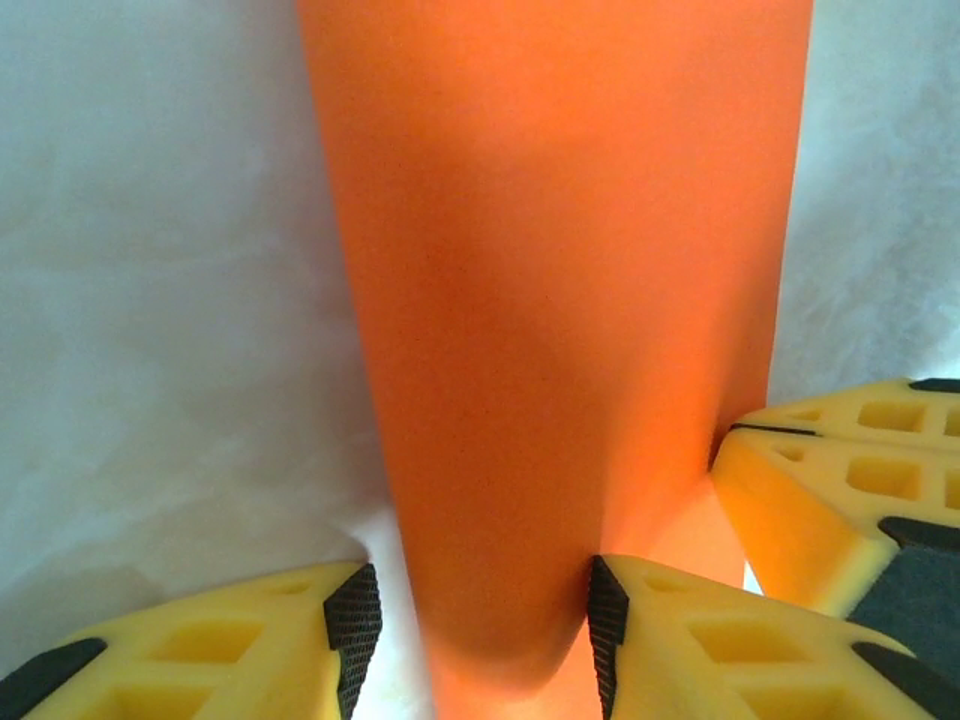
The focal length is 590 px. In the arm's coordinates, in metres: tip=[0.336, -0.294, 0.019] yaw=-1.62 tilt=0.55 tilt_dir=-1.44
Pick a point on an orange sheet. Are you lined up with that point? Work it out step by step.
Orange sheet: pixel (561, 173)
Going straight down, the gripper lands at: (473, 578)
Gap right in the image ≈ 0.014 m
Gap up in the image ≈ 0.062 m
Image right, in the arm's axes = (cos(yaw), sin(yaw)) = (cos(-1.62), sin(-1.62)) = (-0.049, -0.999)
Image up, in the arm's axes = (-sin(yaw), cos(yaw)) = (0.999, -0.049)
Move = gap right * image right + gap up * image up = 0.014 * (-0.049, -0.999) + 0.062 * (0.999, -0.049) = (0.061, -0.017) m
New position = tip + move = (0.336, -0.294) + (0.061, -0.017) = (0.397, -0.311) m
Length of the move = sqrt(0.061^2 + (-0.017)^2) = 0.063 m
Lined up (within 0.02 m)? 0.063 >= 0.02, so no
